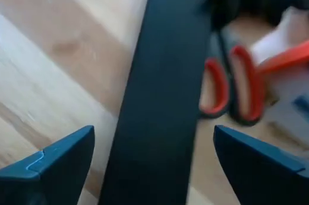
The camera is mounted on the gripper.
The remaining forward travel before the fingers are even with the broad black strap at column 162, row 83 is 33 millimetres.
